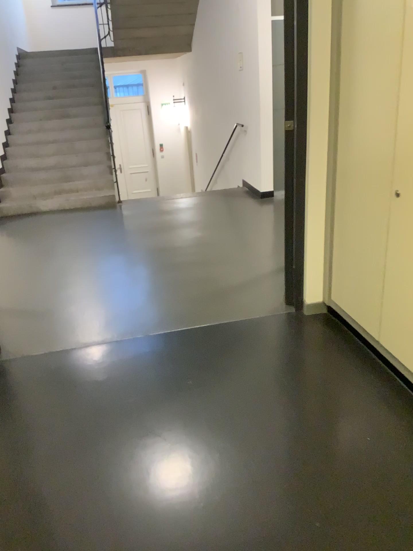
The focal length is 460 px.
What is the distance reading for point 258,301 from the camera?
328 cm

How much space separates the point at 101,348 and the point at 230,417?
1.04 metres

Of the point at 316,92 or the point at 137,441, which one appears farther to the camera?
the point at 316,92

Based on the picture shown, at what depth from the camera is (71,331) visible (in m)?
3.08

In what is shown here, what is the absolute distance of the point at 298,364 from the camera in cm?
251

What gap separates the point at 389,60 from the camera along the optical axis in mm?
1924

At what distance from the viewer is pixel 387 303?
224 centimetres

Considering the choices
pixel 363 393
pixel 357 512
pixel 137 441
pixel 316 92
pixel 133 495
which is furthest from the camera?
pixel 316 92

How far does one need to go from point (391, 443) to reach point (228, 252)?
2.57 meters

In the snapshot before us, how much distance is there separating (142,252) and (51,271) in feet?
2.81

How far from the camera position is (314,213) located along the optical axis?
2752 millimetres

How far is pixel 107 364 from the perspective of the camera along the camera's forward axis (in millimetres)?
2670

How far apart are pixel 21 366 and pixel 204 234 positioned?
8.24 ft

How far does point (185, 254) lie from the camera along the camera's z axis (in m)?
4.31

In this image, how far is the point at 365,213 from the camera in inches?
90.9

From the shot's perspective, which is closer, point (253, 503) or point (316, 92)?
point (253, 503)

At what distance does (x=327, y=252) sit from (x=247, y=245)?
1585 mm

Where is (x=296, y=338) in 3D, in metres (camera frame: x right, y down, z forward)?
(0.55, 0.41, 2.78)

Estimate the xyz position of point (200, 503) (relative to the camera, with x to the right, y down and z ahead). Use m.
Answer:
(-0.02, 0.88, 1.73)

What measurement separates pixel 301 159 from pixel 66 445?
1.95 metres

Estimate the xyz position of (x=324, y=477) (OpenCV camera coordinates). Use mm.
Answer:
(461, 805, 1779)

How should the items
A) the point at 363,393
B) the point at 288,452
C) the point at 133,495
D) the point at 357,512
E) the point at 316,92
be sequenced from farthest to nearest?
the point at 316,92
the point at 363,393
the point at 288,452
the point at 133,495
the point at 357,512

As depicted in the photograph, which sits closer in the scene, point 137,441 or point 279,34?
point 137,441
